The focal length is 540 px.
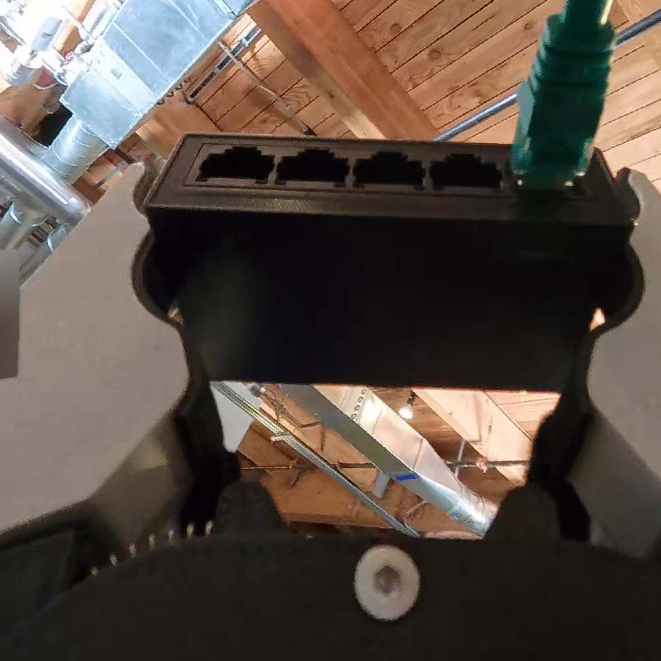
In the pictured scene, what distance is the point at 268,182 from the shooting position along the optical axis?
0.104 metres

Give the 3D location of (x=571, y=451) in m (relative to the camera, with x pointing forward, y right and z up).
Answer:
(0.076, 0.033, -0.015)

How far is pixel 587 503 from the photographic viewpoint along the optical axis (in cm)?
7.6

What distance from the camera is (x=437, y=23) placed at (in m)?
2.206

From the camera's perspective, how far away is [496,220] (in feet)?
0.306

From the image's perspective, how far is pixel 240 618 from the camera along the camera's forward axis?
5.5 centimetres

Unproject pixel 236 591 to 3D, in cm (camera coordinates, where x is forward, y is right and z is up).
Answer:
(5.7, -0.8, -2.2)

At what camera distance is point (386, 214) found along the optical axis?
95 millimetres

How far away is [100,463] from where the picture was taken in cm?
7.1

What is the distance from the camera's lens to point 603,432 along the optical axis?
0.227ft

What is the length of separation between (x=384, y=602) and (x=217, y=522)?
0.020 metres

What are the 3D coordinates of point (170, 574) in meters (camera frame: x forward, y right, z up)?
(0.058, -0.014, -0.021)

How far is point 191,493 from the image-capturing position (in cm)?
8.4
